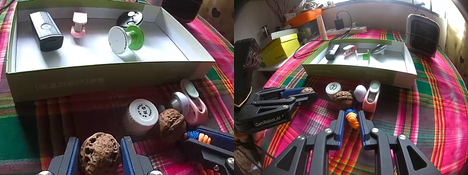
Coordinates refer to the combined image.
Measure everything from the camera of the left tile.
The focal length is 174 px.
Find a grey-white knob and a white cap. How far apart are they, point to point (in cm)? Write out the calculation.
Grey-white knob: pixel (179, 103), depth ≈ 14.9 cm
White cap: pixel (140, 115), depth ≈ 13.5 cm
Gap across the image ≈ 4.3 cm
Depth gap = 14.9 - 13.5 = 1.4 cm
Total distance = sqrt(gap across the image^2 + depth gap^2) = sqrt(4.3^2 + 1.4^2) = 4.5 cm
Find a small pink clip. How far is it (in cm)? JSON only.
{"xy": [78, 26], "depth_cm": 19.6}
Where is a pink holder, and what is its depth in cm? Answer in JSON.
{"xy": [195, 104], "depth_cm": 15.9}
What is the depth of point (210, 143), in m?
0.134
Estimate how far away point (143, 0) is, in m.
0.385
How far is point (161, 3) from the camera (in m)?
0.295
